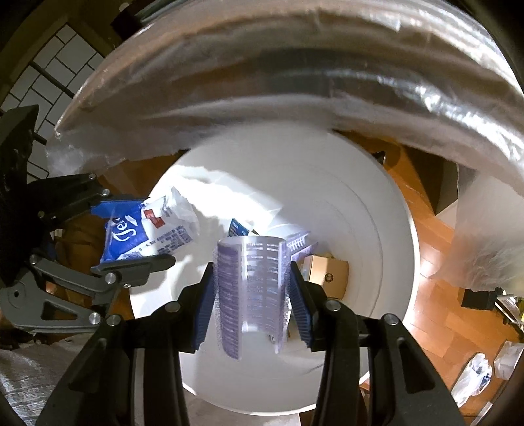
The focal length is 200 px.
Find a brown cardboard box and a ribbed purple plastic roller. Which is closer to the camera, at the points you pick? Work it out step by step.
Brown cardboard box: at (327, 276), depth ≈ 24.1 cm
Ribbed purple plastic roller: at (251, 295), depth ≈ 9.8 cm
Comparison: 9.8 < 24.1
Closer: ribbed purple plastic roller
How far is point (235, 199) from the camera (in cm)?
24.4
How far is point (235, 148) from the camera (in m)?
0.198
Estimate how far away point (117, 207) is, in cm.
12.9
